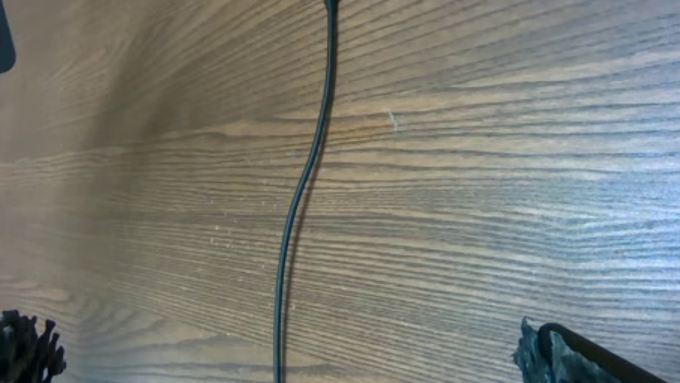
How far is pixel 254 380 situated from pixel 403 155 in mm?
186

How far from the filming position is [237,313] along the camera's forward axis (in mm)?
356

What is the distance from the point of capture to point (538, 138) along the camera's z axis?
244 mm

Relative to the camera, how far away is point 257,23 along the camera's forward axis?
1.250 feet

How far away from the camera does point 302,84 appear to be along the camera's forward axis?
34.3cm

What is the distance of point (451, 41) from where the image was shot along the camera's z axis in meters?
0.277

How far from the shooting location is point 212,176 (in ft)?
1.284

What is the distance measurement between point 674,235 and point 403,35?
0.172 meters

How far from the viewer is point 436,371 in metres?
0.262

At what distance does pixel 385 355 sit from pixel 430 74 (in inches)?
6.35

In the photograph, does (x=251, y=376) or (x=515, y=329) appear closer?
(x=515, y=329)

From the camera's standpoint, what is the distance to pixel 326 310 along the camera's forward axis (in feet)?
1.012

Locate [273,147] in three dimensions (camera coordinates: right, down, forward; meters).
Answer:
(-0.049, -0.032, 0.353)

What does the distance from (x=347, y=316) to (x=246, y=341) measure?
91 mm

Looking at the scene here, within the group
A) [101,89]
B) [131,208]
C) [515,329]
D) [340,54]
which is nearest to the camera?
[515,329]

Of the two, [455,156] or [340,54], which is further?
[340,54]

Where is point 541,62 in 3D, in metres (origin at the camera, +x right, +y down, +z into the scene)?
(0.099, -0.064, 0.247)

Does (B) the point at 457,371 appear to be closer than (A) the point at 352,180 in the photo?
Yes

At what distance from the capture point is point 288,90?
351 mm

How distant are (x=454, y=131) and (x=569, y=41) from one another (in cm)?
6.9

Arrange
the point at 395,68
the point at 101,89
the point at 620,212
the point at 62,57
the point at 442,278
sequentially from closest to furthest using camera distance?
the point at 620,212 → the point at 442,278 → the point at 395,68 → the point at 101,89 → the point at 62,57

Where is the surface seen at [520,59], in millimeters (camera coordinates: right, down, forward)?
(91, -68, 253)

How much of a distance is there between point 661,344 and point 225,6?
1.231 ft
